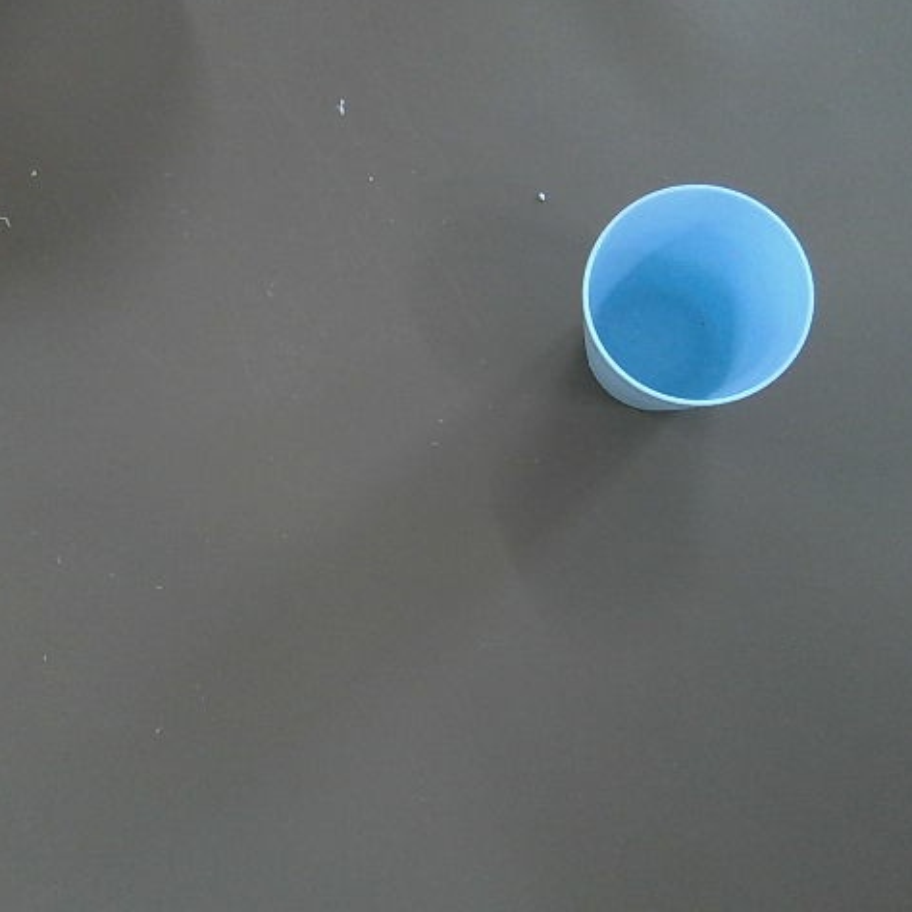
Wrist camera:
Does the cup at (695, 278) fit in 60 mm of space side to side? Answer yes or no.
No.
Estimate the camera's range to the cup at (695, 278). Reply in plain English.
The distance from the camera to the cup at (695, 278) comes out to 365 mm.
